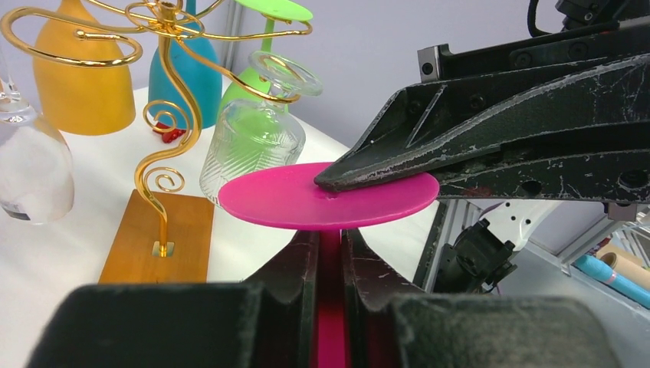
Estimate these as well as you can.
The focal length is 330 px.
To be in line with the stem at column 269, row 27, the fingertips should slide 6 centimeters left.
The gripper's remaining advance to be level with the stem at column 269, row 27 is 23 centimeters.
